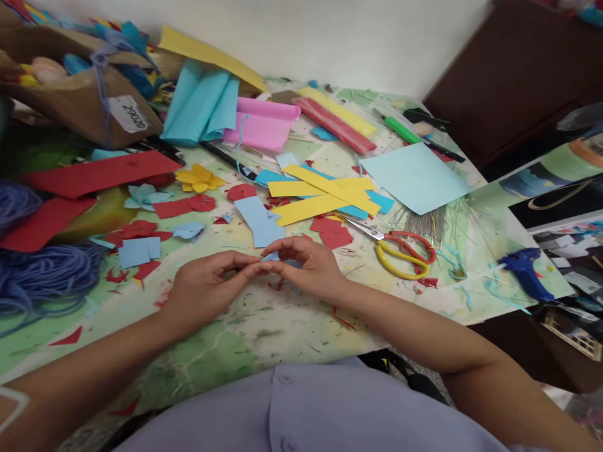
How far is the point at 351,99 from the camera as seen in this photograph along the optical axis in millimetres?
578

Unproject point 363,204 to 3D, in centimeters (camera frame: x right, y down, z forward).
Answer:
(12.0, -5.5, 36.4)

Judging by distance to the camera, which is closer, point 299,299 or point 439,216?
point 299,299

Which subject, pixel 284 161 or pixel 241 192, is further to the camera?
pixel 284 161

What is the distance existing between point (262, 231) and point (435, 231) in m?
0.33

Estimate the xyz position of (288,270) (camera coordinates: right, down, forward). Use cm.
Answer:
(-1.4, 6.9, 23.1)

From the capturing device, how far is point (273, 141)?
38.7 centimetres

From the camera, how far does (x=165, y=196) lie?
337 millimetres

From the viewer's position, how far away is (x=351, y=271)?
0.30 metres

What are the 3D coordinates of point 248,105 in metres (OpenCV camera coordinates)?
(-0.103, -0.320, 0.413)

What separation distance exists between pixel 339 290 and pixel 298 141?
0.42 meters

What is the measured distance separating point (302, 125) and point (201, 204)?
1.157 feet

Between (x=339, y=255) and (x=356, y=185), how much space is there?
19.1 cm

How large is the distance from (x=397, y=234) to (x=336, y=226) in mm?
115

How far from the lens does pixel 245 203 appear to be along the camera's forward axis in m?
0.33

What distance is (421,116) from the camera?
0.55 meters

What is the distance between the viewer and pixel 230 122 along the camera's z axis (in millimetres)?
388

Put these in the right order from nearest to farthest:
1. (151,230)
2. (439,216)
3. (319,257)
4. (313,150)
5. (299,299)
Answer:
(319,257) → (299,299) → (151,230) → (439,216) → (313,150)

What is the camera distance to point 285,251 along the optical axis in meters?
0.27

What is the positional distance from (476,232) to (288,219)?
39.6 centimetres

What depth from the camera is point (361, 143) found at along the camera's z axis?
43.4 cm

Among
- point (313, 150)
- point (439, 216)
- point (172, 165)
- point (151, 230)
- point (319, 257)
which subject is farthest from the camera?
point (313, 150)

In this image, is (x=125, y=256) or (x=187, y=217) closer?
(x=125, y=256)
